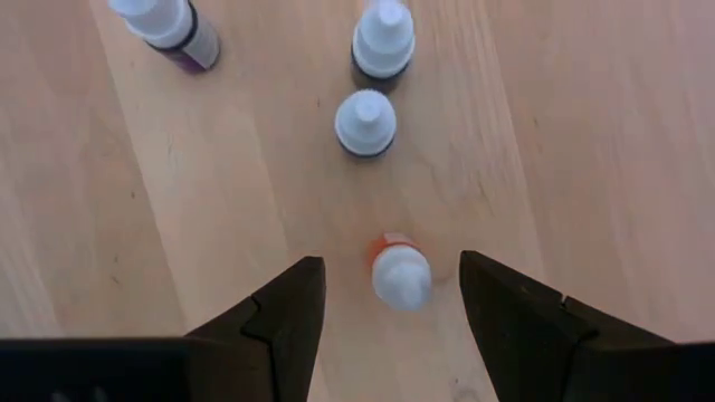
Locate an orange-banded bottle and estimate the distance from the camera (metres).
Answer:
(400, 274), 0.093 metres

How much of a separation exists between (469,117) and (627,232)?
7.3 cm

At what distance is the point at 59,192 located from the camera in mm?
134

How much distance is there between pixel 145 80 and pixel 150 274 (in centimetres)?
7.2

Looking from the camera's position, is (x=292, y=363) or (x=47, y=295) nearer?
(x=292, y=363)

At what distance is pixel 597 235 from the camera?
133 millimetres

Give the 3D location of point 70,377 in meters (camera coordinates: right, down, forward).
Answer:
(-0.029, 0.017, 0.036)

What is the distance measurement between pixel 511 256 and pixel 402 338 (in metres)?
0.051

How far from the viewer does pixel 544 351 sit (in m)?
0.067

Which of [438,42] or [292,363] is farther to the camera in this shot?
[438,42]

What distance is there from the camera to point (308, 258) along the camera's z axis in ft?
0.322

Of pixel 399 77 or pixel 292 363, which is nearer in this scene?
pixel 292 363

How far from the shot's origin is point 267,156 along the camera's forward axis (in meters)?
0.133

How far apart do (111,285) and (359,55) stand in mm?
123

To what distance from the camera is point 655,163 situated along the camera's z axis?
5.20 inches

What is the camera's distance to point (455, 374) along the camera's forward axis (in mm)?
136

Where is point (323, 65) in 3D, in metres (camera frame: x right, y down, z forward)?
(-0.013, -0.050, 0.132)

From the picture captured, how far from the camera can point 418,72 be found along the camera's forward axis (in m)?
0.131
